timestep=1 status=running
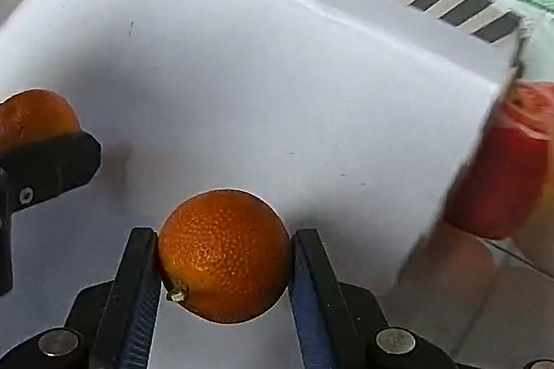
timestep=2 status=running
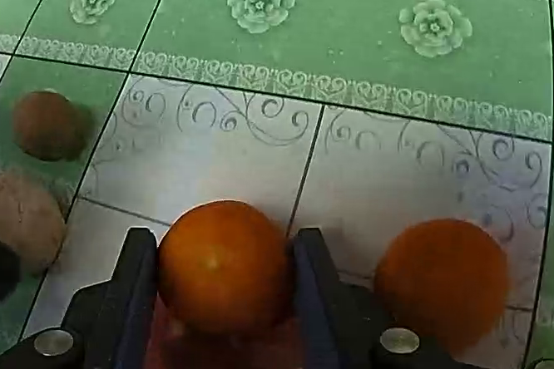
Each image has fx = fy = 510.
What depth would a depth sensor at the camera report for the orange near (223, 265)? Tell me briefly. Estimated at 0.108 metres.
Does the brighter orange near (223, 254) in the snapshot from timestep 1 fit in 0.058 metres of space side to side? yes
